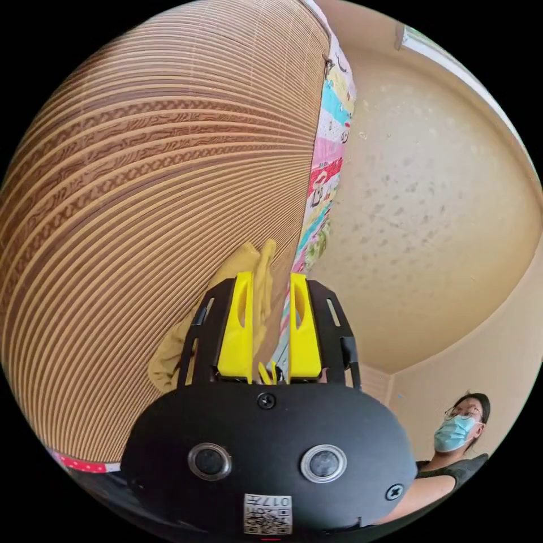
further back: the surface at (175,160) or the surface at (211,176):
The surface at (211,176).
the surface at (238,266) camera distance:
250 millimeters.
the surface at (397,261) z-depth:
1189 millimeters.
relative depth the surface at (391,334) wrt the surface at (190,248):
1627 millimeters.
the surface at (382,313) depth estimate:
1655 millimeters.
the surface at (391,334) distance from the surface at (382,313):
518 millimeters.
